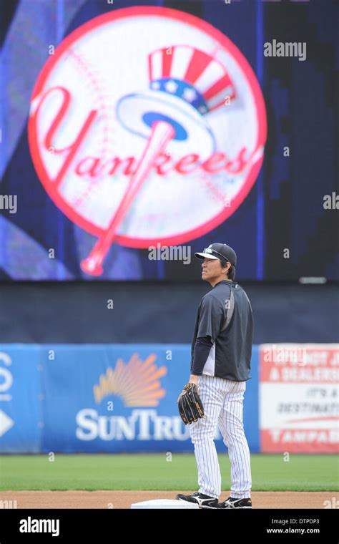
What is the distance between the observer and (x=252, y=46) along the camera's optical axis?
14.6 m

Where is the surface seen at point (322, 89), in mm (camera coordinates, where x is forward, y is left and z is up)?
(14531, -2252, 2684)

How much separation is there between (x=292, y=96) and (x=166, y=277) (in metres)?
3.25

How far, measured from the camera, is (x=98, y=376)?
44.8 ft

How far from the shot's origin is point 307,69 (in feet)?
47.5

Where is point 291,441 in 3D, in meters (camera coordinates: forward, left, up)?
(13.31, -1.65, -2.29)

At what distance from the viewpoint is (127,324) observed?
14.5m

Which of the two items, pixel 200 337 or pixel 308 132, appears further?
pixel 308 132

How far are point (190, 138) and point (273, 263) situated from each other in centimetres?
222

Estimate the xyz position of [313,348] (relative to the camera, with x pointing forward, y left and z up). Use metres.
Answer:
(13.59, -1.99, -1.06)

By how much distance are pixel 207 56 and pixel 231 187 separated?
77.6 inches

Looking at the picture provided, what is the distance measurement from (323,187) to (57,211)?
393 centimetres

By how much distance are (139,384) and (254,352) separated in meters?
1.65

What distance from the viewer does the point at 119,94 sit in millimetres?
14484

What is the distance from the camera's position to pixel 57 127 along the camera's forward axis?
14.5 m

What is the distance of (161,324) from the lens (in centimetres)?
1453

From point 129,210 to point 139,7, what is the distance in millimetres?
2996

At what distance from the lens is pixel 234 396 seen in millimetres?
7137

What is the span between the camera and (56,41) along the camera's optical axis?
14.5 m

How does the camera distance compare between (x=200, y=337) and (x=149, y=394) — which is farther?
(x=149, y=394)
